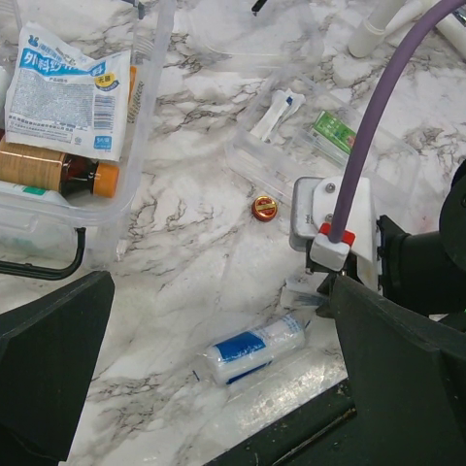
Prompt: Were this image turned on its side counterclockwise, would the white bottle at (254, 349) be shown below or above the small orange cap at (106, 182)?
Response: above

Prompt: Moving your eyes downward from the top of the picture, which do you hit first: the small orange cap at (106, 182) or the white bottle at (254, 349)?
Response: the small orange cap

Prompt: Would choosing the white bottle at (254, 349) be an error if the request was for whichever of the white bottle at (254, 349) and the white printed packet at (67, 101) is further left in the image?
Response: yes

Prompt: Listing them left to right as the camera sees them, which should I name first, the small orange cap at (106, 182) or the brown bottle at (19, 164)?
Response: the brown bottle

